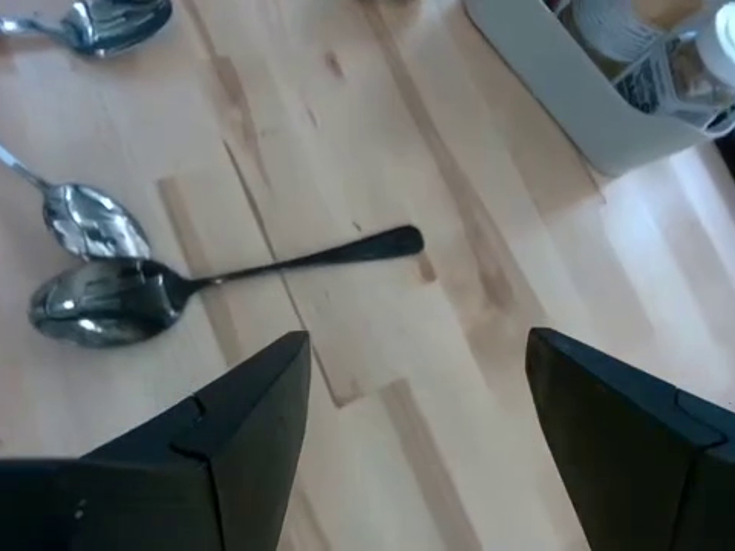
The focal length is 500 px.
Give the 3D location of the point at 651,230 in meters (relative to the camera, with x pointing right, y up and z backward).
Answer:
(0.206, 0.033, -0.352)

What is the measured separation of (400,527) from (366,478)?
1.24 inches

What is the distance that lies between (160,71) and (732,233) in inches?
16.49

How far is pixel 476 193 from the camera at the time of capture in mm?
323

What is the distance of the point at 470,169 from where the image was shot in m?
0.33

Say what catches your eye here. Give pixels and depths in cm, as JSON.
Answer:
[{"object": "spoons", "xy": [103, 299], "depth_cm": 23.2}]

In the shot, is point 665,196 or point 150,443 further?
point 665,196

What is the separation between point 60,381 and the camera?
0.797 feet

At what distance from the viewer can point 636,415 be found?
0.07 m

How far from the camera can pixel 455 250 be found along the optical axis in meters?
0.31

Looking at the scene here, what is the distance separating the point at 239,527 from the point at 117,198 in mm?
243

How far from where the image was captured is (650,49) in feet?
0.95

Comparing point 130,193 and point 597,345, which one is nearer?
point 130,193

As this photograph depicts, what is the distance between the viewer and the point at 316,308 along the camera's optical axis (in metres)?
0.28

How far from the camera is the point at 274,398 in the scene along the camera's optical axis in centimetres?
8.0

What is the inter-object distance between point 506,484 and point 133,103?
30.3 centimetres

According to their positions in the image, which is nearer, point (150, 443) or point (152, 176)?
point (150, 443)

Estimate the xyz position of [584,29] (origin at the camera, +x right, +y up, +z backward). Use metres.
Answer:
(0.132, 0.150, -0.296)
